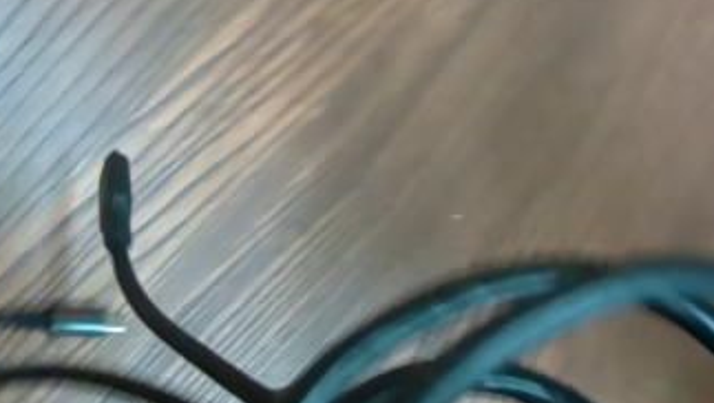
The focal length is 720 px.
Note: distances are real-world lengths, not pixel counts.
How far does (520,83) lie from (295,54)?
12.5 centimetres

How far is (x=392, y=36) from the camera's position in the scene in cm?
34.9

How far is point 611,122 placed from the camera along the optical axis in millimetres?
415

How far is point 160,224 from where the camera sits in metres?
0.29

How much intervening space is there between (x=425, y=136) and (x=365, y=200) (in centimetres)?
4.5

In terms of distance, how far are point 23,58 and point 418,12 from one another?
0.18 m

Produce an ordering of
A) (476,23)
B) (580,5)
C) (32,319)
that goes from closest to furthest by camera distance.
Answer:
(32,319)
(476,23)
(580,5)

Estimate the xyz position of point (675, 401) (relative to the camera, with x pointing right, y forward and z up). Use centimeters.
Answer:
(18.6, 44.2, -11.9)

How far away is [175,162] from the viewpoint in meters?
0.30

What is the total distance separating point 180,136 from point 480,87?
6.13 inches

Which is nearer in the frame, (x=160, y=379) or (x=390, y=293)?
(x=160, y=379)

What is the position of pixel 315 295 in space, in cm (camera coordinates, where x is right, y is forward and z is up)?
(-2.0, 32.7, -4.3)

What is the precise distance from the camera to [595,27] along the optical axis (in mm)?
410

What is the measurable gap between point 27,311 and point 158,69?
111 millimetres

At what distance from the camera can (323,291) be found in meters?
0.33

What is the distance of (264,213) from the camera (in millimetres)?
316

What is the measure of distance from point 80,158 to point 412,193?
156 millimetres

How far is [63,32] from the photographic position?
27.6 centimetres

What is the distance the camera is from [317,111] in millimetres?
330

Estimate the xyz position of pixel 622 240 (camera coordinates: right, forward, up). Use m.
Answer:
(0.145, 0.420, -0.023)

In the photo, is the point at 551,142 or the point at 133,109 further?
the point at 551,142

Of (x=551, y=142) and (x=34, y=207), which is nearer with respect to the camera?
(x=34, y=207)

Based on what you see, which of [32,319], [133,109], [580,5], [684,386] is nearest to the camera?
[32,319]
